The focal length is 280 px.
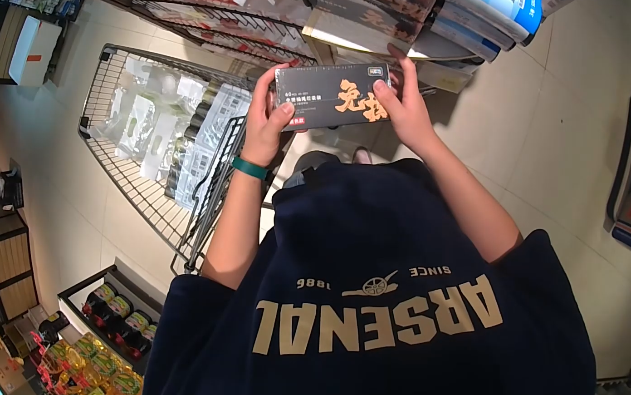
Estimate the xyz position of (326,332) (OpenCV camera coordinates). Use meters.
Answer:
(0.009, 0.109, 0.207)

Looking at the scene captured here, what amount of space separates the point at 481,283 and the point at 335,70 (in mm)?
312

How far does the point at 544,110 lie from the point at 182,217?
177.7 centimetres

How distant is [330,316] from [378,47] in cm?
35.6

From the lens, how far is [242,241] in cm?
38.6

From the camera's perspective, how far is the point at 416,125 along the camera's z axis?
363mm

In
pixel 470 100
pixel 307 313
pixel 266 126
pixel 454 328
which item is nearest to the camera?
pixel 454 328

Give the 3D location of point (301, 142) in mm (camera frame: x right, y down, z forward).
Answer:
(-69, -273, 1361)

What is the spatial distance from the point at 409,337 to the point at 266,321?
121 mm

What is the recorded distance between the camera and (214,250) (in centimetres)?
37.9

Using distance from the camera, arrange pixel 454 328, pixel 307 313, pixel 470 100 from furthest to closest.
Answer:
pixel 470 100 → pixel 307 313 → pixel 454 328

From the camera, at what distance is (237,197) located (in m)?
0.387

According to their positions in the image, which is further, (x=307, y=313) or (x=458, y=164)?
(x=458, y=164)

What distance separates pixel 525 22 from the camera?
184 mm

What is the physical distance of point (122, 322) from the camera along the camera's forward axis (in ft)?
4.587

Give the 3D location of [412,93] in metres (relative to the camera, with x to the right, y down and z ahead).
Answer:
(0.139, -0.144, 0.359)

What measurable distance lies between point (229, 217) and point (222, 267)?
7.2cm

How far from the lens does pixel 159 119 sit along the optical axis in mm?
719

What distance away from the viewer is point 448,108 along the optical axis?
119.7cm

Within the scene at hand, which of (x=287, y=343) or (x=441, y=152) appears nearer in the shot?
(x=287, y=343)

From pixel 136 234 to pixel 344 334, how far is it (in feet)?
5.621

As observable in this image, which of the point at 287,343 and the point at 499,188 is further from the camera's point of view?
the point at 499,188

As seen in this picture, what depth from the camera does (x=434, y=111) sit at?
1189 mm
